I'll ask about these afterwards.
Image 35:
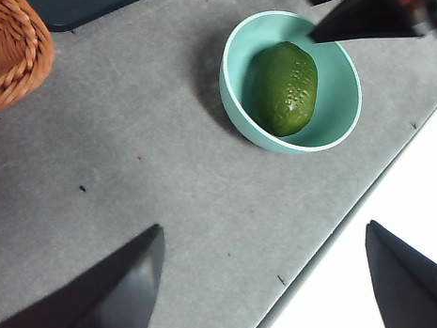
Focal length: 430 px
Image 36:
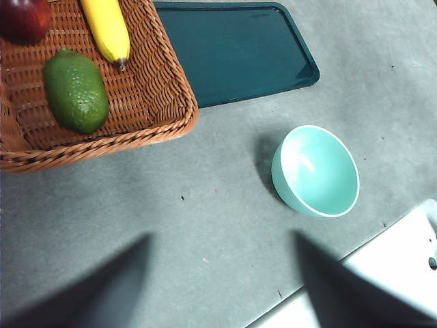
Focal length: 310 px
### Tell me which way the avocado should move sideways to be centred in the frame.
right

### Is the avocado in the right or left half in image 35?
right

